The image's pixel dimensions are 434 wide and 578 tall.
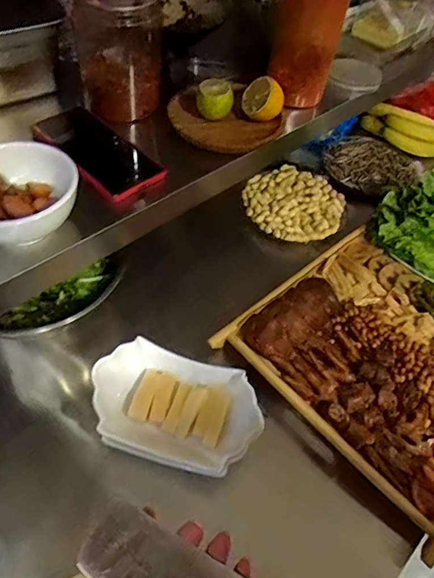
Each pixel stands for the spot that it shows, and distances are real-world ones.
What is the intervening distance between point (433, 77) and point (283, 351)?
2.275 feet

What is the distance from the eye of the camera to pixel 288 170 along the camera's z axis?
2.662 feet

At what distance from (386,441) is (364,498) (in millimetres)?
77

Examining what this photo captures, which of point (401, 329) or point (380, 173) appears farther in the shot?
point (380, 173)

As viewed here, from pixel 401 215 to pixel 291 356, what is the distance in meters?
0.29

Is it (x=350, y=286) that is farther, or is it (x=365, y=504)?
(x=350, y=286)

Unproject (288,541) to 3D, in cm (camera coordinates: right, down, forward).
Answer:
(10.5, 37.4, 67.5)

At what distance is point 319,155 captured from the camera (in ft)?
2.82

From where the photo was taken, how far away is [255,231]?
2.579 ft

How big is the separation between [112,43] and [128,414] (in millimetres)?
440

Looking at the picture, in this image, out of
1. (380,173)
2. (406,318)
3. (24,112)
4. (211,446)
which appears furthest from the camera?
(380,173)

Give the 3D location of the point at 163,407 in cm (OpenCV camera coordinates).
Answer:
(-6.2, 13.6, 51.7)

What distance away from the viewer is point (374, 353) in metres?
0.60

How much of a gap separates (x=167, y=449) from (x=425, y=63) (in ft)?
2.74

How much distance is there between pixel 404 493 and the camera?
50.9 cm

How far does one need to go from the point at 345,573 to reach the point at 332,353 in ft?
1.06

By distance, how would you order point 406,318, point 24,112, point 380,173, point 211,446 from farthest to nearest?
point 380,173, point 406,318, point 24,112, point 211,446

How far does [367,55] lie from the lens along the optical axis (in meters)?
0.74

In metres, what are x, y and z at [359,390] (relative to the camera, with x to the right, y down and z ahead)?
(0.176, 0.126, 0.566)

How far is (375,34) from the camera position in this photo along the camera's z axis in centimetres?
74.3

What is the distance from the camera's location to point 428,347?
0.61 m

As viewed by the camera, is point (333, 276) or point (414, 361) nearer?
point (414, 361)

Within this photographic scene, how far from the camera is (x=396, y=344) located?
603 millimetres
